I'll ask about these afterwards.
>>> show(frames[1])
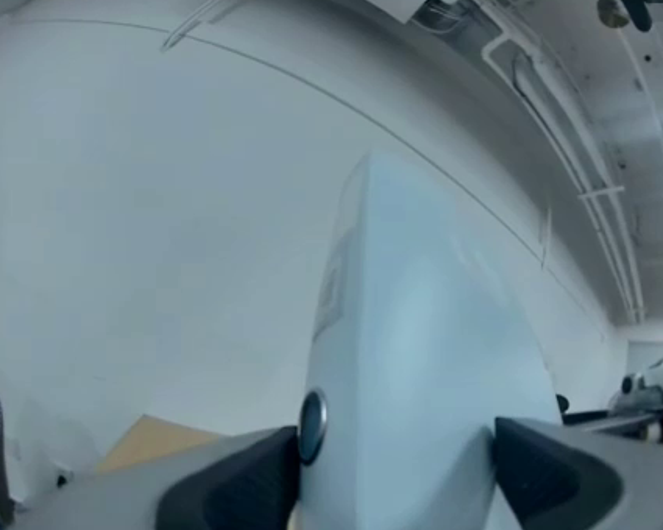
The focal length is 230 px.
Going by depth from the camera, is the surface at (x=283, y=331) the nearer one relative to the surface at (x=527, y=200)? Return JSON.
{"result": true}
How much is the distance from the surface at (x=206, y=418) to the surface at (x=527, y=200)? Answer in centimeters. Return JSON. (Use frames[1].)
{"result_cm": 239.7}
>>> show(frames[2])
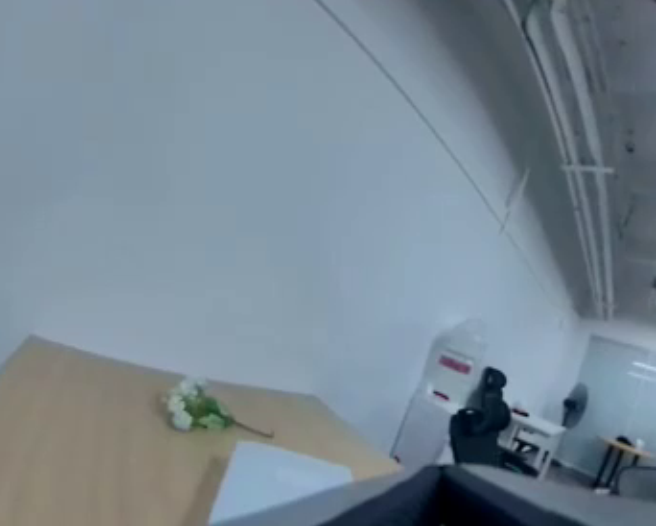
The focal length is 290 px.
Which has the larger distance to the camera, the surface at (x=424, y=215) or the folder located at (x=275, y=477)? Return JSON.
{"result": "surface at (x=424, y=215)"}
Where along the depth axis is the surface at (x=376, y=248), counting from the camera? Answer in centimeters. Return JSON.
{"result_cm": 129.5}
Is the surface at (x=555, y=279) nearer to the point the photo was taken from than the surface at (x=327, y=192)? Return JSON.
{"result": false}
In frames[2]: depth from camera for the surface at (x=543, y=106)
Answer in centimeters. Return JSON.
{"result_cm": 210.1}
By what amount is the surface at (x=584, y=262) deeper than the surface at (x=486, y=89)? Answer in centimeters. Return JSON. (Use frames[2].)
{"result_cm": 166.8}
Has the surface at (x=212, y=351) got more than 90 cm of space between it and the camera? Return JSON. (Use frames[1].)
{"result": false}
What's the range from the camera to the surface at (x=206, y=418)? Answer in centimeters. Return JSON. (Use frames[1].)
{"result_cm": 63.5}
